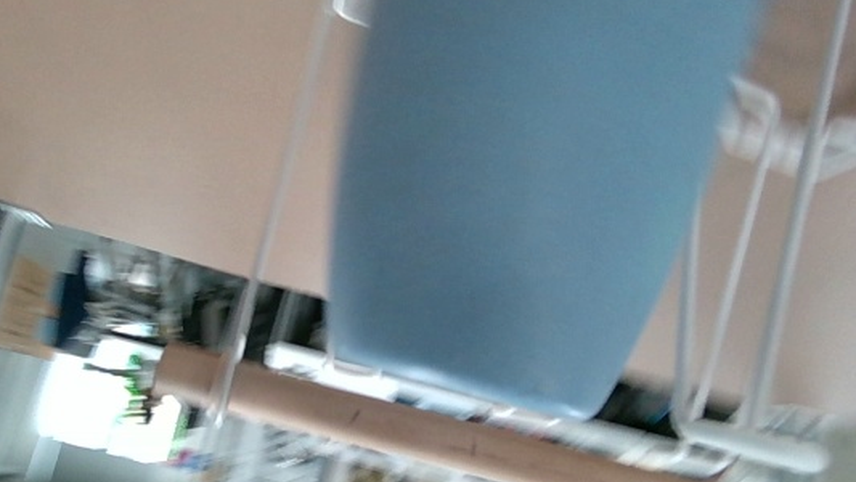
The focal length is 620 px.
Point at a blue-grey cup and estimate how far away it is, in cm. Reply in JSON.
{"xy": [538, 169], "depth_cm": 14.5}
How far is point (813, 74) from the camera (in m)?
0.240
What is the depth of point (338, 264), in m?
0.161
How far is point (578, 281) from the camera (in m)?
0.151
